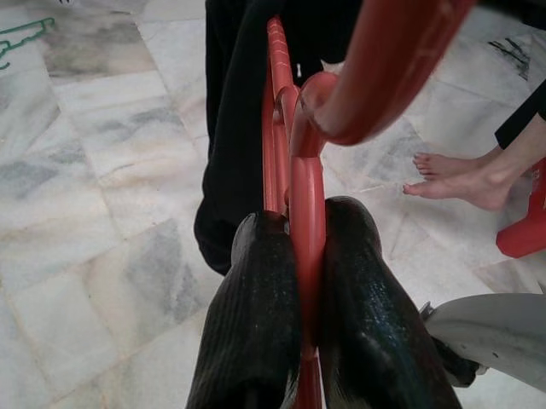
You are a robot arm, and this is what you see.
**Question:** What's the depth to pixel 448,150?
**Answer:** Its depth is about 106.9 centimeters.

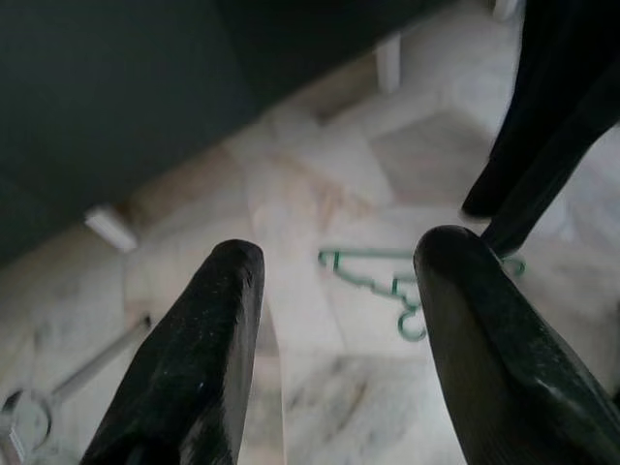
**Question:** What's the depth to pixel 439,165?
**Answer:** Its depth is about 84.0 centimeters.

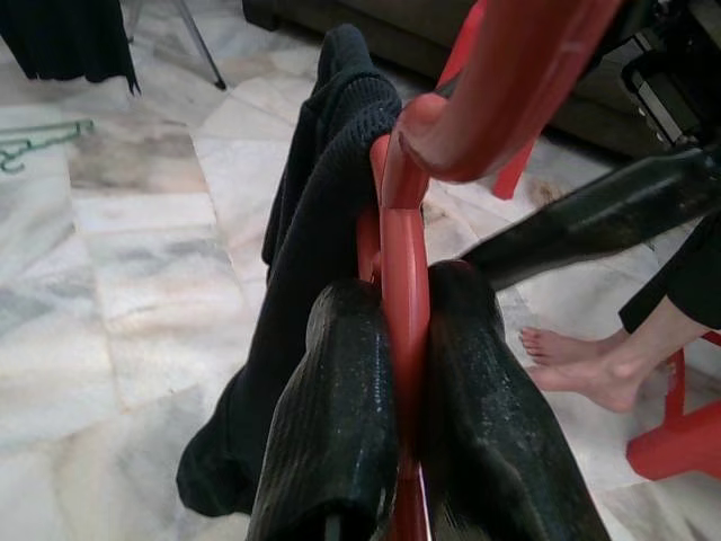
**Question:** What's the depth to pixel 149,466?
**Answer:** Its depth is about 75.4 centimeters.

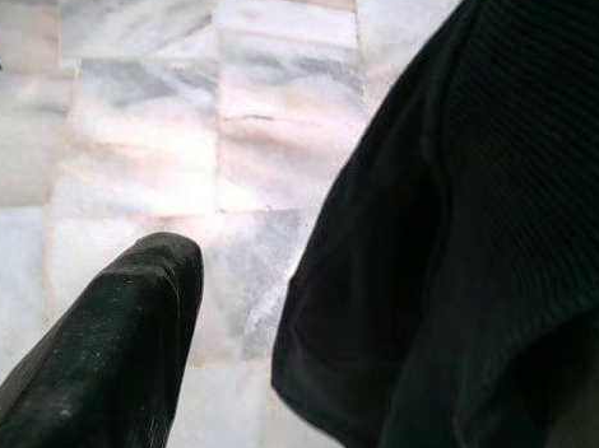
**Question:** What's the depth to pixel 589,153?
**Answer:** Its depth is about 6.2 centimeters.

